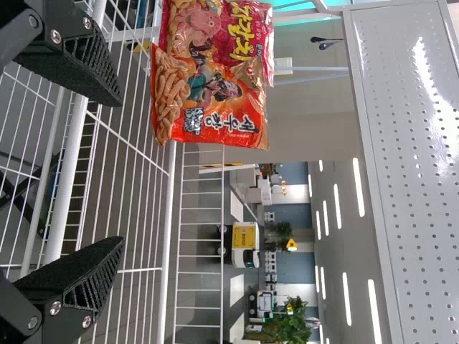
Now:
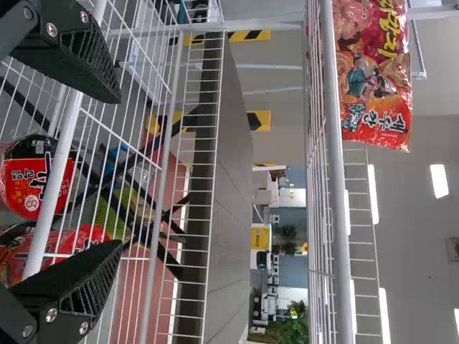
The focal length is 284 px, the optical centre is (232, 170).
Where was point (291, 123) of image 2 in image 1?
[281, 120]
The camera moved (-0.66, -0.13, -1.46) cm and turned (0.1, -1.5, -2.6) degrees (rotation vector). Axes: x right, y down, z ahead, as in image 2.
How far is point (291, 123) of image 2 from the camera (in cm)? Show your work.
In image 1: (281, 120)
Lens distortion: small
Without the rotation = (281, 120) rotated by (-0.1, 1.5, 2.6) degrees = (291, 123)
Parallax in x = 291 - 291 = 0 px, too small to triangulate
Depth by eye ≈ 167.0 cm
